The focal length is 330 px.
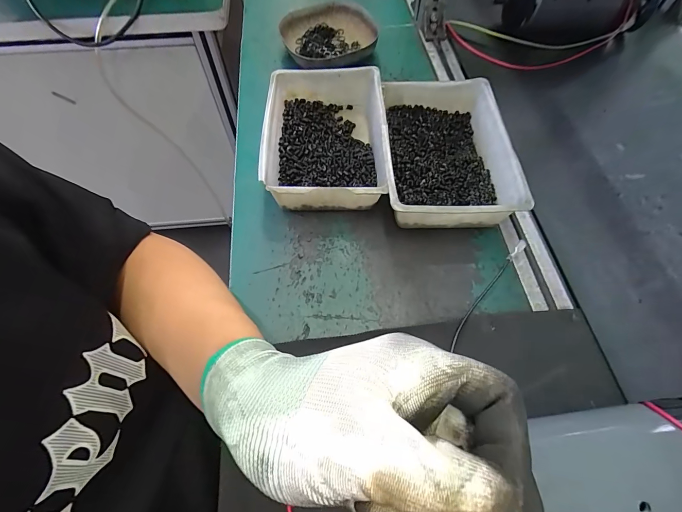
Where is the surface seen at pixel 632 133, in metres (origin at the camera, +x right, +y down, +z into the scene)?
(0.380, -0.160, 0.431)

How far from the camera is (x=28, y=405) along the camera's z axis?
167 mm

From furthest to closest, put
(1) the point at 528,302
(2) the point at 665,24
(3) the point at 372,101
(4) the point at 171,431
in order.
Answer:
(2) the point at 665,24
(3) the point at 372,101
(1) the point at 528,302
(4) the point at 171,431

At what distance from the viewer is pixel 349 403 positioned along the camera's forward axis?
0.423 ft

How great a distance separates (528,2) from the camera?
1.590 ft

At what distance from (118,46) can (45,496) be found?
76.3 cm

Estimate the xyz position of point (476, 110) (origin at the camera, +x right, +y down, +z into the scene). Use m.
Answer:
(0.170, -0.182, 0.412)

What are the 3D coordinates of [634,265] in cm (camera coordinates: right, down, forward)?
(30.9, 1.0, 34.8)

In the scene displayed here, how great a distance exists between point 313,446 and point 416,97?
0.414 m

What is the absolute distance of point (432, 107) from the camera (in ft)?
1.396

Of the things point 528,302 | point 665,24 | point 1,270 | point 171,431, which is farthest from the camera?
point 665,24

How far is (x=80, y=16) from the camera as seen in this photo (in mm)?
566

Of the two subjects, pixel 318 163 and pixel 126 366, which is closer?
pixel 126 366

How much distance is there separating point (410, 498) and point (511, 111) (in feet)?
1.760

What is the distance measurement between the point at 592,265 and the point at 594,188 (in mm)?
101

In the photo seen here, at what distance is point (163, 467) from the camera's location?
0.258 metres

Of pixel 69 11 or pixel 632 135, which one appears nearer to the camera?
pixel 632 135

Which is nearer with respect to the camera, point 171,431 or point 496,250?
point 171,431

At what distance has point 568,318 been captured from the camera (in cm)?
31.2

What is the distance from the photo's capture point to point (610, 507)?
18.9 cm

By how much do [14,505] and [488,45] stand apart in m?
0.692

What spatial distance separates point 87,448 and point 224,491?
11.2 centimetres

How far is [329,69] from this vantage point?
426 mm
